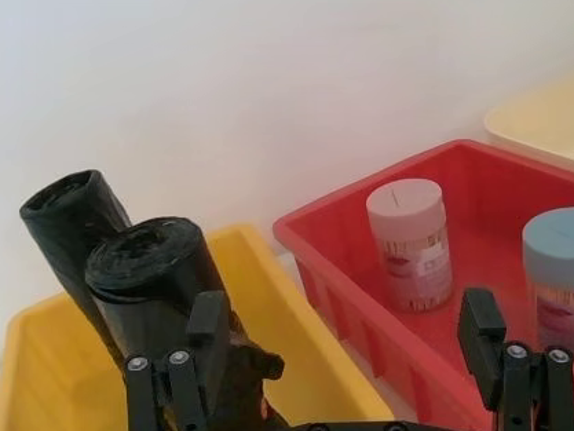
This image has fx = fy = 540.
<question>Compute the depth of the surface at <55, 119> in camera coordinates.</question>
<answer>Approximately 39.7 cm.</answer>
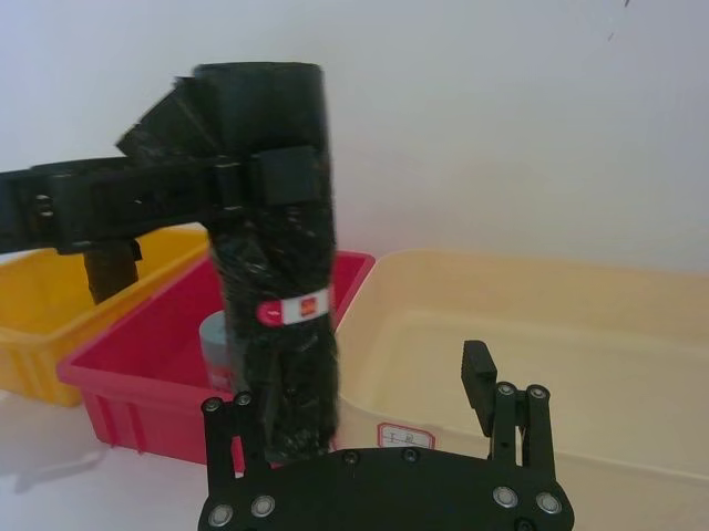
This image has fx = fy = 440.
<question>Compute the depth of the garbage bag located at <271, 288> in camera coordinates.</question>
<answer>Approximately 16.1 cm.</answer>
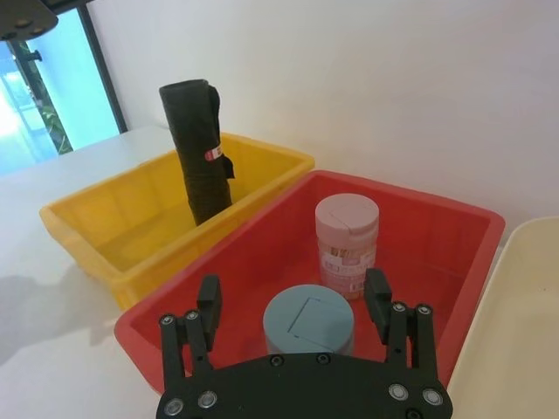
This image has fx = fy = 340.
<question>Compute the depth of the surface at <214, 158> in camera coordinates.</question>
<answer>Approximately 35.5 cm.</answer>
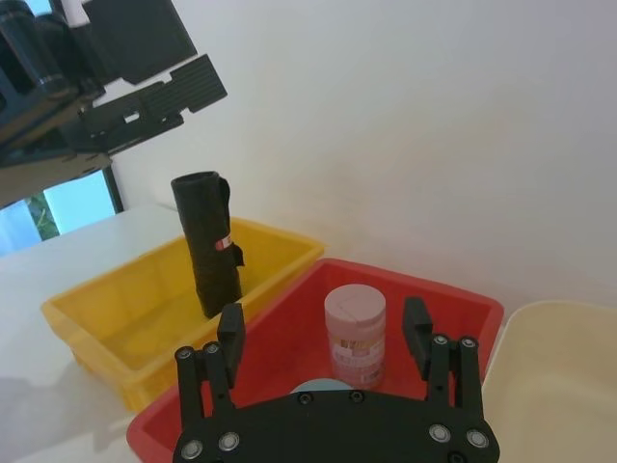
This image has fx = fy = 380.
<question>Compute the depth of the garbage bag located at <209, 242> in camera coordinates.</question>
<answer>Approximately 38.5 cm.</answer>
